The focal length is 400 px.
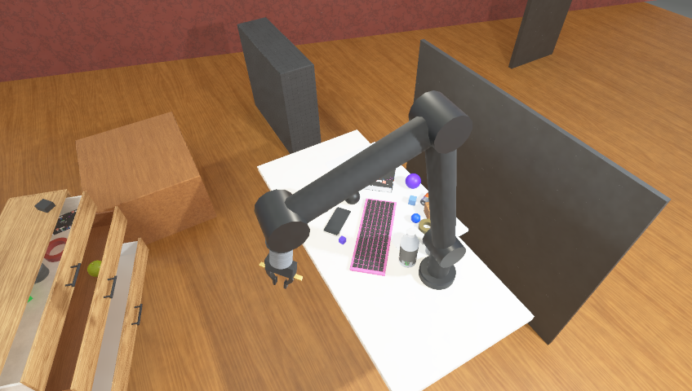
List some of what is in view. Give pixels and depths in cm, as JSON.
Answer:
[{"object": "bottle", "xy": [409, 249], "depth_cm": 138.5}, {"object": "keyboard", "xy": [374, 237], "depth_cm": 154.9}, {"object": "ball", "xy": [413, 181], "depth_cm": 169.2}, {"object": "phone", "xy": [337, 221], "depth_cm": 161.6}]

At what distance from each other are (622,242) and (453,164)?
79.2cm

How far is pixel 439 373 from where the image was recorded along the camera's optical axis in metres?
1.21

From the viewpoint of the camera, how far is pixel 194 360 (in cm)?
189.3

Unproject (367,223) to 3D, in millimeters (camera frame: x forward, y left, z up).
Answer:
(1594, -86, -112)

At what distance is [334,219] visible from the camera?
1.62 meters

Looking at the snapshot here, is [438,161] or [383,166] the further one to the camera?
[438,161]

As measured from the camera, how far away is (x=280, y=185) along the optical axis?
5.836 feet

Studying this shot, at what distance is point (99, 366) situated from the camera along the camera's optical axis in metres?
1.75

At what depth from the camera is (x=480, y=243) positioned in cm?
207.3

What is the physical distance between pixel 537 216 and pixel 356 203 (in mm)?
742

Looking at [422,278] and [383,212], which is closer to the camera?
[422,278]

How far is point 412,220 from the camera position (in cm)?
159.1

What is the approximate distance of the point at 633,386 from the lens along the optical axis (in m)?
1.76

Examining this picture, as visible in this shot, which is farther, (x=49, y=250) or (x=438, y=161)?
(x=49, y=250)

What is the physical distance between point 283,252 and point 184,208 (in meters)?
1.61

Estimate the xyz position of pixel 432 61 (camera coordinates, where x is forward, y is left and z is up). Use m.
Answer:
(1.863, -0.400, 0.624)

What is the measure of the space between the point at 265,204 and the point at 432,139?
390mm
